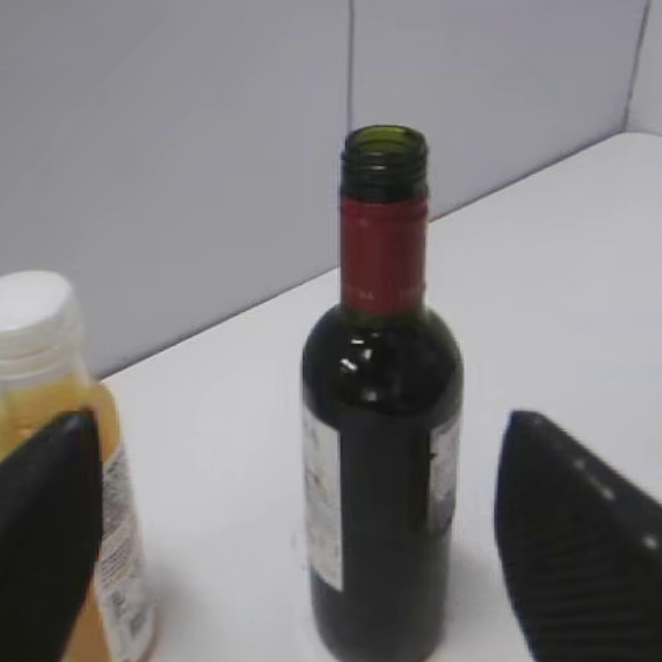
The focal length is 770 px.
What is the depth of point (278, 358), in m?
0.530
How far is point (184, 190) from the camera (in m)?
0.524
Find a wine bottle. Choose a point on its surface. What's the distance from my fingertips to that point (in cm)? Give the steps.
Where the fingertips would meet: at (295, 487), depth ≈ 12.0 cm
Wine bottle: at (380, 356), depth ≈ 26.1 cm
Ahead = object depth - fingertip depth = 26.1 - 12.0 = 14.1 cm
Right of the fingertips ≈ 3.2 cm
Down from the fingertips ≈ -0.3 cm
Total distance = √(ahead² + right² + down²) = √(14.1² + 3.2² + (-0.3)²) = 14.5 cm
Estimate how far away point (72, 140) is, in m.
0.457
